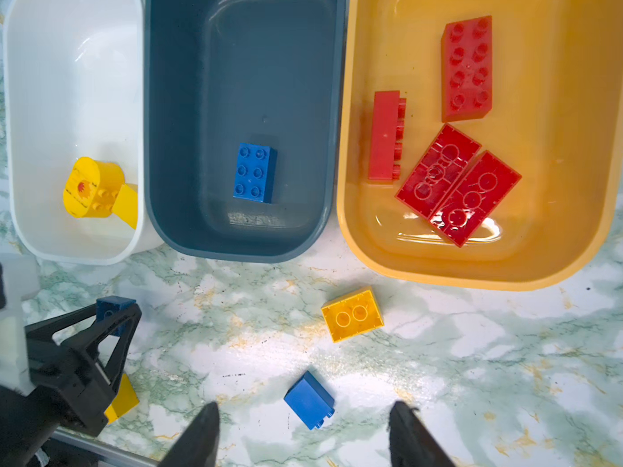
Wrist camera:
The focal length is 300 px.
**Question:** How much should the end effector move right or left, up or down, and forward or back to get to the slate tub at x=244, y=58?
**Answer:** Left: 5.1 cm, then up: 11.2 cm, then forward: 27.8 cm.

**Question:** How much should the end effector move right or left, up or down, and forward or back to get to the yellow-orange tub at x=573, y=183?
**Answer:** Right: 18.8 cm, then up: 3.3 cm, then forward: 13.8 cm.

